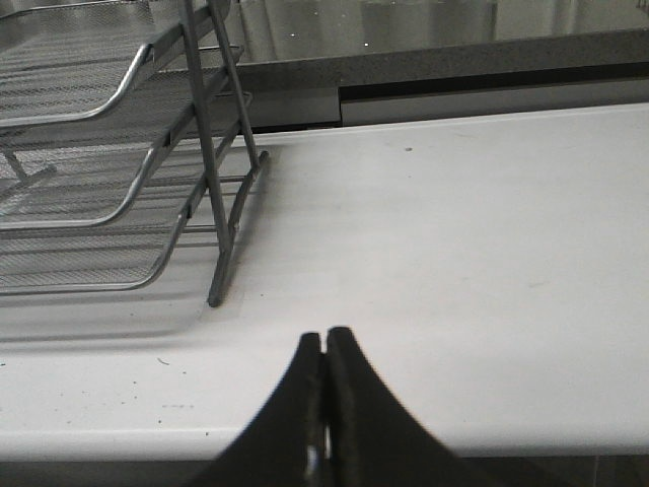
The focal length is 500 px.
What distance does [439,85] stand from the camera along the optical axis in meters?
0.653

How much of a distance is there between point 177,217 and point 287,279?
0.102m

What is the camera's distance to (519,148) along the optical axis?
1.881 feet

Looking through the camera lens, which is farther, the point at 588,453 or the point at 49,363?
the point at 49,363

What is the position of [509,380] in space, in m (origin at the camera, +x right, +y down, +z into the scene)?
(0.115, 0.091, 0.307)

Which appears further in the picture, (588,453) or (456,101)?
(456,101)

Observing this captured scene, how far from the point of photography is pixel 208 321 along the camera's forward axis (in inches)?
14.92

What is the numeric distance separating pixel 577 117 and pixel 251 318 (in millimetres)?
498

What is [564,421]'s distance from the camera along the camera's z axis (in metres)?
0.280

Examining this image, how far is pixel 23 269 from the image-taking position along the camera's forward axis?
0.453 meters

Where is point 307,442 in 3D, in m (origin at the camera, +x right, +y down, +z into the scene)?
(-0.002, 0.029, 0.070)

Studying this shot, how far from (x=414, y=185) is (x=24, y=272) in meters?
0.381

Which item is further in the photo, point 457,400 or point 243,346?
point 243,346

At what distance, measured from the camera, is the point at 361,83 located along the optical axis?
647 millimetres

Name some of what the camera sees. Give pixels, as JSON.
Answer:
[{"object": "rack", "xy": [112, 153]}]

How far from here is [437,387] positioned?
30.8 centimetres

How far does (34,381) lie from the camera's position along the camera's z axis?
1.129ft

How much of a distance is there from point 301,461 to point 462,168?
51.7 cm
